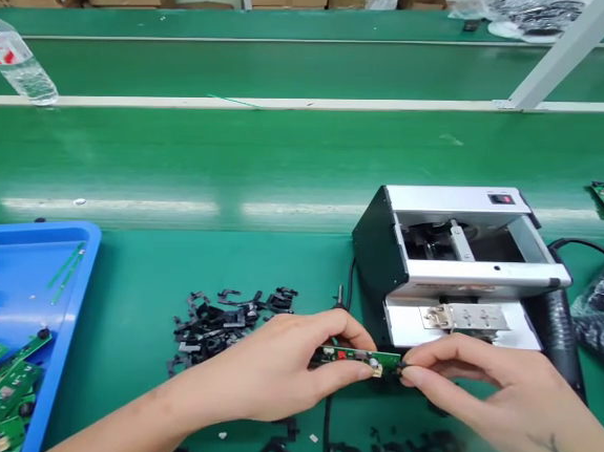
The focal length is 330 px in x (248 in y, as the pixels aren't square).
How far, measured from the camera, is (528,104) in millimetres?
720

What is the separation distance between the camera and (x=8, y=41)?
1.667ft

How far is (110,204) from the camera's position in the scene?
470 millimetres

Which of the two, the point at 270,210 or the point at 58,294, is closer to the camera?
the point at 58,294

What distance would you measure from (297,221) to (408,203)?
7.60 inches

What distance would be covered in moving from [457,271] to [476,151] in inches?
18.17

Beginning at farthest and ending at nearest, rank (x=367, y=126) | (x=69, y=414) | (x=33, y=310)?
1. (x=367, y=126)
2. (x=33, y=310)
3. (x=69, y=414)

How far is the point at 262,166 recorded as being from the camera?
561 millimetres

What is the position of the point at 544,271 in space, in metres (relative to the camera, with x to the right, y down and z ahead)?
(0.187, 0.046, 0.283)

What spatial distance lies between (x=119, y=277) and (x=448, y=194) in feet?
1.289

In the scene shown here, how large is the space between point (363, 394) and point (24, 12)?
1878 mm

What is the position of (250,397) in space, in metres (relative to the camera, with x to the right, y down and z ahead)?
(-0.033, 0.142, 0.211)

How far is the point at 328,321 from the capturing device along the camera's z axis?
254 mm

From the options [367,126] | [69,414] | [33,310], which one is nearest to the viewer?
[69,414]

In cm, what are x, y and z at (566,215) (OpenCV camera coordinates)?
(40.0, -2.4, 55.1)

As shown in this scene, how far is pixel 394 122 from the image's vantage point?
670 mm

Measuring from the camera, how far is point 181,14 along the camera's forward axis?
1.028 meters

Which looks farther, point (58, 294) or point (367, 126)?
point (367, 126)

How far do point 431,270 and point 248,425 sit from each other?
25.2 cm

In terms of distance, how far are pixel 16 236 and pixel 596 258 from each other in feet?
2.484

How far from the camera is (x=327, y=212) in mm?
494

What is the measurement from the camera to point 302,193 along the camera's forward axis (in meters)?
0.514
